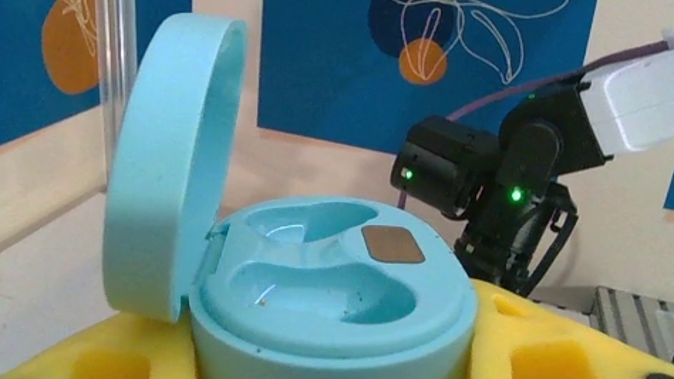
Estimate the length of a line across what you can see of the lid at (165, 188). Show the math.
True size: about 3.9 cm
Endpoints: (142, 314), (198, 14)
Size in the image = sqrt((198 - 142)^2 + (314 - 14)^2) = 305 px
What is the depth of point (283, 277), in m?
0.077
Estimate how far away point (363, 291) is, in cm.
7.6
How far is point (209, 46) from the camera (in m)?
0.072
